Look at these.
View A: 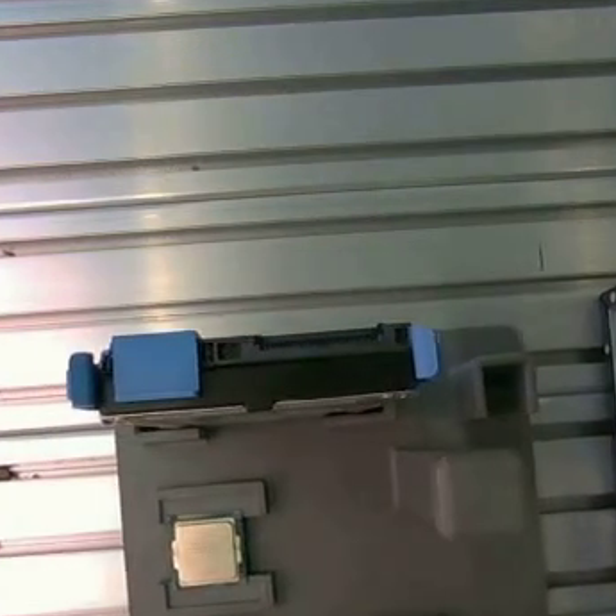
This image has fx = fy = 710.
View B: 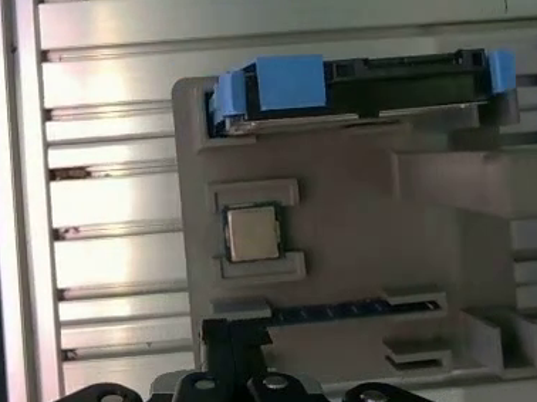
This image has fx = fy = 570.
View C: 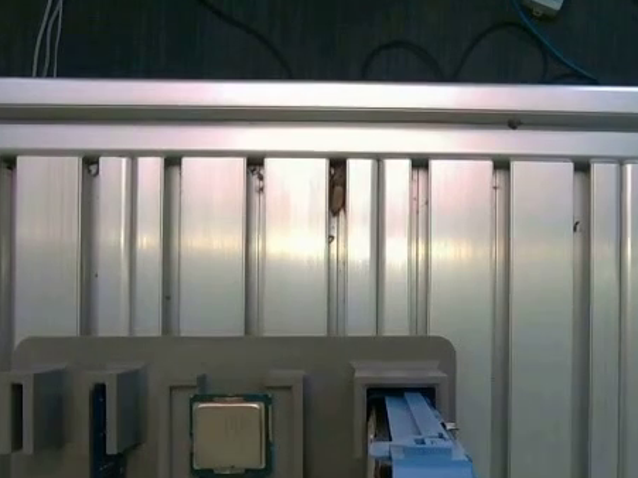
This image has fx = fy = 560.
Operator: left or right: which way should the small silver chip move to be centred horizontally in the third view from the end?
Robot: Right.
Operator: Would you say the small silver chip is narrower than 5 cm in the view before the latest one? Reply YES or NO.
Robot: YES.
